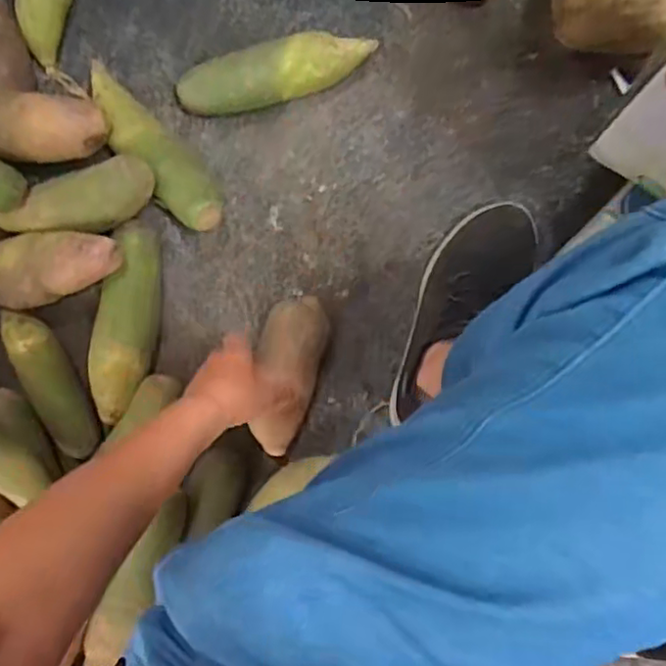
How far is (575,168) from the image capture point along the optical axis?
24.15 inches

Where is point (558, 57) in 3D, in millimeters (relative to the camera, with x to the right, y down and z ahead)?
(220, -268, 610)

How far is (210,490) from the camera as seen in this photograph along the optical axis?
25.15 inches

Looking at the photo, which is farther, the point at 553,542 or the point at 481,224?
the point at 481,224

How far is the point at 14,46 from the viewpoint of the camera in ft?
2.170

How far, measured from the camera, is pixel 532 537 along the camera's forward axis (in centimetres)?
21.3

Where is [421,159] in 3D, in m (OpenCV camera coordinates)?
(0.090, -0.176, 0.635)

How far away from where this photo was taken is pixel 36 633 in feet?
0.967

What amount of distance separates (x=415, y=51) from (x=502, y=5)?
9.4 cm

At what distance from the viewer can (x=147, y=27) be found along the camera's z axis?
2.233ft

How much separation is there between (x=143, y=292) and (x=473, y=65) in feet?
1.325

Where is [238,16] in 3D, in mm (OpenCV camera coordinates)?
(-99, -332, 657)

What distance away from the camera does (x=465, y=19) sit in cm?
61.7

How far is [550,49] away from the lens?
61.2cm

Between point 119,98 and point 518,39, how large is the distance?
1.328ft

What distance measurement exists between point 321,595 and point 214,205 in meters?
0.436

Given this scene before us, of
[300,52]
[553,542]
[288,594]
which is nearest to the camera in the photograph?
[553,542]

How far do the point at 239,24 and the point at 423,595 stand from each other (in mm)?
608

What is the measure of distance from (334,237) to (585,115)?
271mm

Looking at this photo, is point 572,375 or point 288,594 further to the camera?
point 288,594

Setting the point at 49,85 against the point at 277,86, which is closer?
the point at 277,86

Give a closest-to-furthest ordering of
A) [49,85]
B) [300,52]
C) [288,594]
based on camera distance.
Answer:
[288,594]
[300,52]
[49,85]

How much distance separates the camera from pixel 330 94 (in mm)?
649
